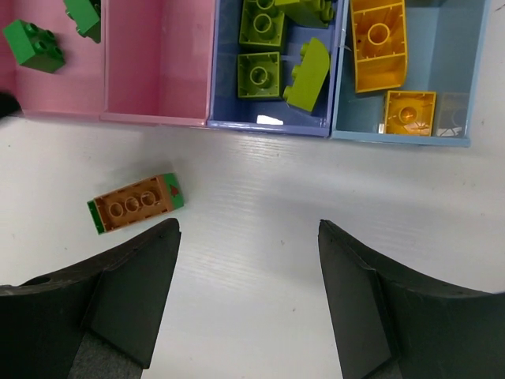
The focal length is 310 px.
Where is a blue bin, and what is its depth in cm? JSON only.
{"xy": [446, 29], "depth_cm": 20.6}
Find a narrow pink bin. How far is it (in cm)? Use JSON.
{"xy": [146, 75], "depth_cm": 24.3}
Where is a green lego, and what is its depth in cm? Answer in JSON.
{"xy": [309, 75], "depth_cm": 21.4}
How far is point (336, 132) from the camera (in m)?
0.176
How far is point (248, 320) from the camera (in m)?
0.281
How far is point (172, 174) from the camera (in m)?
0.272
